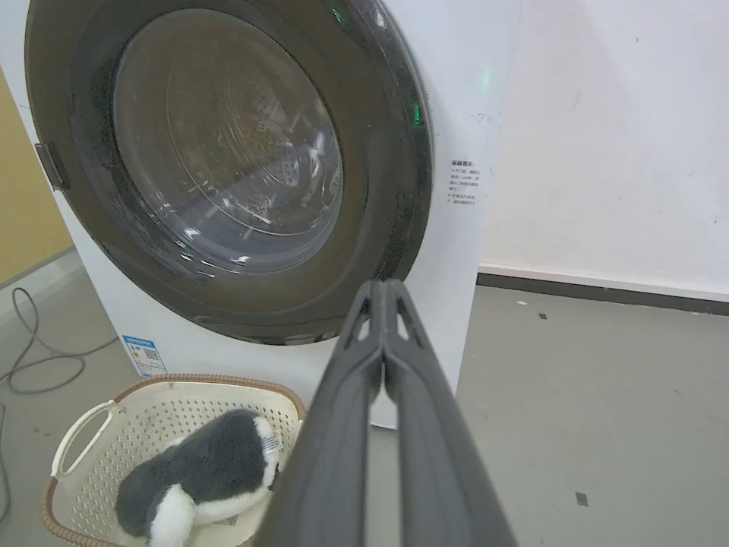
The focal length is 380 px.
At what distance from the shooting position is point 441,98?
34.4cm

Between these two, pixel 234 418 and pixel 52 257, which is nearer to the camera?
pixel 234 418

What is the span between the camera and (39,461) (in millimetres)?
639

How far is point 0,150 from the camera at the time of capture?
36.06 inches

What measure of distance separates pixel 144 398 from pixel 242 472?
0.700 feet

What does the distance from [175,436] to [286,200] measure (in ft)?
1.499

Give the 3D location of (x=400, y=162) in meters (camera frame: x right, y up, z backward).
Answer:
(0.033, 0.102, -0.342)

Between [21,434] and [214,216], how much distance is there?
598mm

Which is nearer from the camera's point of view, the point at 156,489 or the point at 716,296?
the point at 156,489

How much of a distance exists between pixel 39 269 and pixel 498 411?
4.205ft

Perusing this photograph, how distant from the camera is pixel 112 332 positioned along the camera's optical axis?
92.7 cm

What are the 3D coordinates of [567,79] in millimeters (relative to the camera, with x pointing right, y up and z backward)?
(416, 398, -733)

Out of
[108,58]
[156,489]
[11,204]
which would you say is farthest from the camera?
[11,204]

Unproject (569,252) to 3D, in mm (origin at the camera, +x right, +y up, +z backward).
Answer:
(520, 53, -922)

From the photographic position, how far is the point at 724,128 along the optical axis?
705 millimetres

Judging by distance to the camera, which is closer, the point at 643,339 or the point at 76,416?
the point at 76,416

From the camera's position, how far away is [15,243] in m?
0.995

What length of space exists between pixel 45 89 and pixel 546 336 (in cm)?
99.1

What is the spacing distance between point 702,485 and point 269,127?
0.853 meters

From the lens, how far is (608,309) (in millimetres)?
949

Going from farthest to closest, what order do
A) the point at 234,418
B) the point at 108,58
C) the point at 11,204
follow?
the point at 11,204, the point at 234,418, the point at 108,58

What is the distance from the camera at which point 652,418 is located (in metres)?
0.676

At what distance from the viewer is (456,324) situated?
18.99 inches
